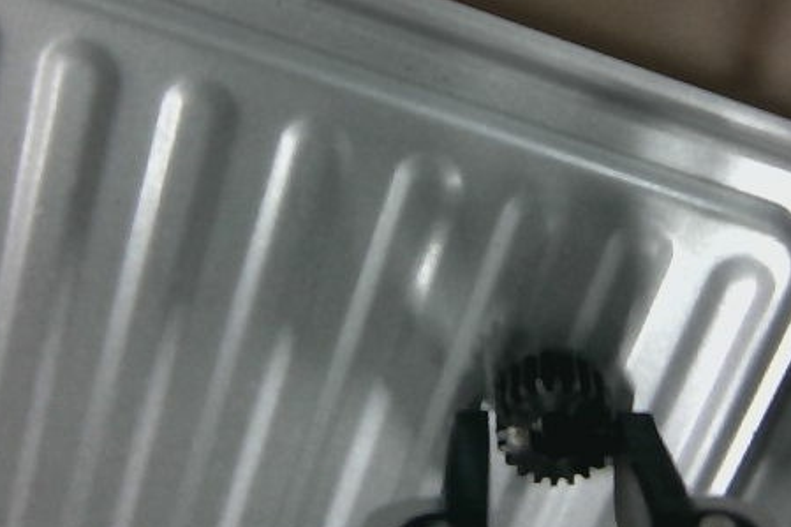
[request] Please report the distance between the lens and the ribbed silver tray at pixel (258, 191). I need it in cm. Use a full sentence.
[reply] Looking through the camera, the ribbed silver tray at pixel (258, 191) is about 14.2 cm away.
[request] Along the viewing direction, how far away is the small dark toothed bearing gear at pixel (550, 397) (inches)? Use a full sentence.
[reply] Measured from the camera, the small dark toothed bearing gear at pixel (550, 397) is 5.6 in away.
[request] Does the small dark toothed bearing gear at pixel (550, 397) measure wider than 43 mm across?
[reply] No.
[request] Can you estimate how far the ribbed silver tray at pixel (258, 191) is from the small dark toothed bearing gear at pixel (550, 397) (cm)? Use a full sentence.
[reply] The 3D distance between the small dark toothed bearing gear at pixel (550, 397) and the ribbed silver tray at pixel (258, 191) comes to 6.3 cm.
